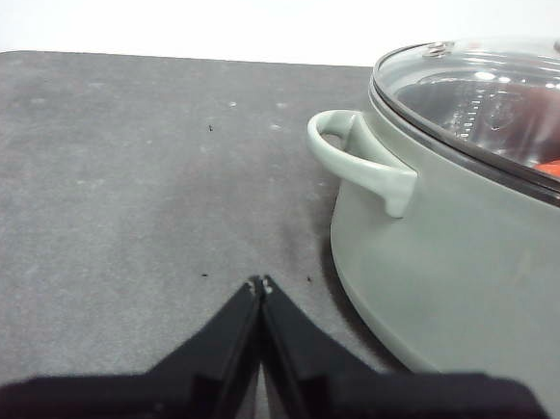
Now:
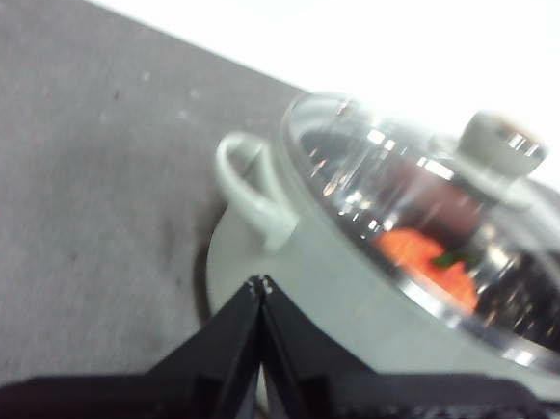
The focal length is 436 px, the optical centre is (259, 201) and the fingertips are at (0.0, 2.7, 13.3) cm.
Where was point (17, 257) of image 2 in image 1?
[155, 286]
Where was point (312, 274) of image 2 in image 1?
[454, 225]
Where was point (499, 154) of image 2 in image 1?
out of view
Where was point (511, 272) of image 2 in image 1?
out of view
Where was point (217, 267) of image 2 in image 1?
[343, 253]
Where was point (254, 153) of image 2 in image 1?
[350, 122]
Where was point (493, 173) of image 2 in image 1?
out of view
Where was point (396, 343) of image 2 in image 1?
out of view
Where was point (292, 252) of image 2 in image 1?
[422, 207]
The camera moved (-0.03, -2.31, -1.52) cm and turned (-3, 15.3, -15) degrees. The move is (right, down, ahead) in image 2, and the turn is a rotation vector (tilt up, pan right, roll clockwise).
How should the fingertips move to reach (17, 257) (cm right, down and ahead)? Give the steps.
In image 1: (155, 286)
Lens distortion: small
With the camera's turn undone = (155, 286) rotated by (3, -15.3, 15) degrees = (4, 222)
Shift in y = 222 − 257 = -35 px
Pixels from centre = 222 − 201 = 21 px
Depth = (focal length × move down − pixels from centre × move ahead) / shift = (436 × (-2.31) − 21 × (-1.52)) / (-35) = (-1007.16 − (-31.92)) / (-35) = -975.24 / (-35) = 27.9 cm
Right of the camera ≈ -15.3 cm
Down from the camera ≈ 3.5 cm
From the fingertips = (right, down, depth) − fingertips = (-15.3, 3.5, 27.9) − (0.0, 2.7, 13.3) = (-15.3, 0.8, 14.6) cm
Is that point where the fingertips would close? no
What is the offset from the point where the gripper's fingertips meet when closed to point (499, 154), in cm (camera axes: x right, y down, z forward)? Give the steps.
In image 1: out of view, so can't triangulate
Depth by eye ≈ 24.7 cm
Right of the camera = (x − centre x) × depth / focal length = (499 − 259) × 24.7 / 436 = 13.6 cm
Down from the camera = (y − centre y) × depth / focal length = (154 − 201) × 24.7 / 436 = -2.7 cm
From the fingertips = (right, down, depth) − fingertips = (13.6, -2.7, 24.7) − (0.0, 2.7, 13.3) = (13.6, -5.4, 11.4) cm
Is that point where the fingertips would close? no
